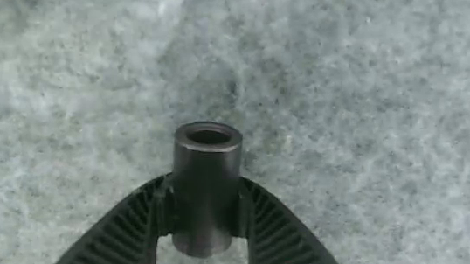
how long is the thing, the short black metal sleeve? 38 mm
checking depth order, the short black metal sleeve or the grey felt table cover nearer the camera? the short black metal sleeve
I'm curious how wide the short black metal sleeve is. 20 mm
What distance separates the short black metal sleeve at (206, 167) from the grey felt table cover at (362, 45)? 65 mm
